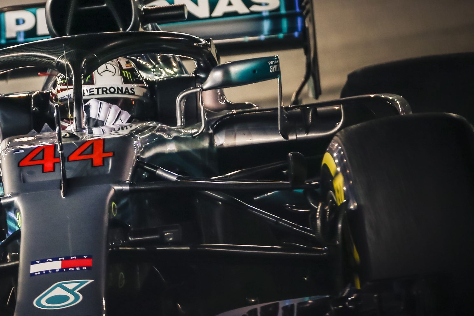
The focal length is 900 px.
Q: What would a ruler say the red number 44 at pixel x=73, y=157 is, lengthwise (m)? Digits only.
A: 0.22
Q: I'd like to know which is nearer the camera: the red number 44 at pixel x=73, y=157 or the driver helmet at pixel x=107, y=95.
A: red number 44
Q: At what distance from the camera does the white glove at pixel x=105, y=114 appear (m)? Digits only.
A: 2.57
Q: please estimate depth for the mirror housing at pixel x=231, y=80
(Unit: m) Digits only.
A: 2.16
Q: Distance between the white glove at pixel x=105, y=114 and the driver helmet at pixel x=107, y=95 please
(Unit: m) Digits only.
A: 0.11
